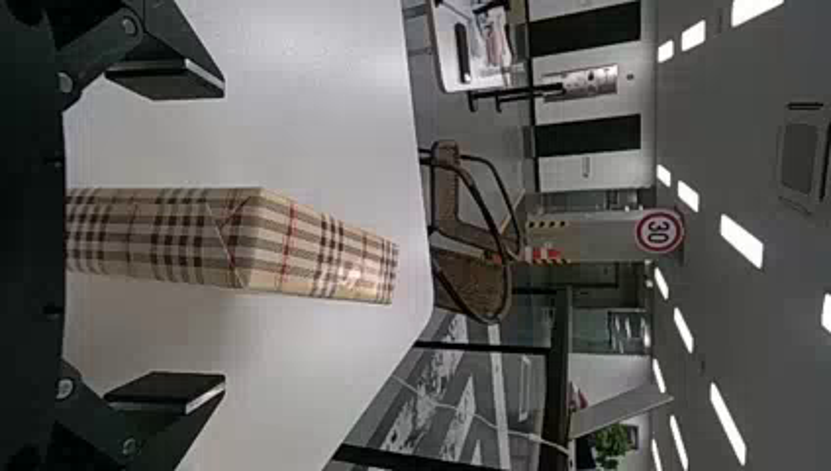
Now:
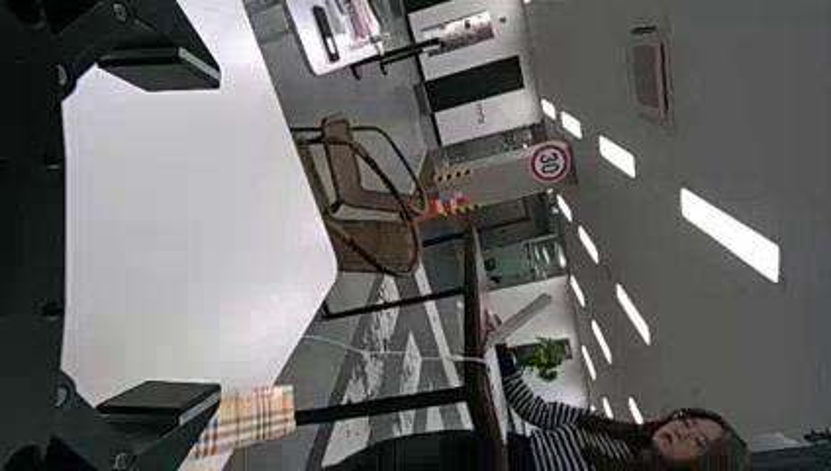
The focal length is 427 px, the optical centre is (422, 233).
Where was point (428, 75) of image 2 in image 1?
[540, 119]
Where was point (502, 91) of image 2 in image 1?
[615, 148]
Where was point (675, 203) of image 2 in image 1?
[812, 308]
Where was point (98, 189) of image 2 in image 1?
[185, 156]
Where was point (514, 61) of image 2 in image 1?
[635, 120]
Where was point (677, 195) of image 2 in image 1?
[817, 300]
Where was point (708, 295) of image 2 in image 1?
out of view
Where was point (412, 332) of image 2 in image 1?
[472, 378]
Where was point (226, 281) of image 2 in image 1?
[312, 308]
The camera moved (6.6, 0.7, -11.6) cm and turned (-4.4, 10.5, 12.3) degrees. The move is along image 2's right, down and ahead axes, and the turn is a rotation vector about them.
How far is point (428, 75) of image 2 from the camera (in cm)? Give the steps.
Match in image 1: (540, 119)
Lens distortion: small
With the camera's turn undone = (540, 119) rotated by (4.4, -10.5, -12.3) degrees = (431, 73)
Shift in x = 431 - 428 = 3 px, too small to triangulate
Estimated depth ≈ 813.3 cm
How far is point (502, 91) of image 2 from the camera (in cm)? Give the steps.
Match in image 1: (615, 148)
Lens distortion: small
With the camera's turn undone = (615, 148) rotated by (4.4, -10.5, -12.3) degrees = (506, 90)
Shift in x = 506 - 502 = 4 px, too small to triangulate
Estimated depth ≈ 808.5 cm
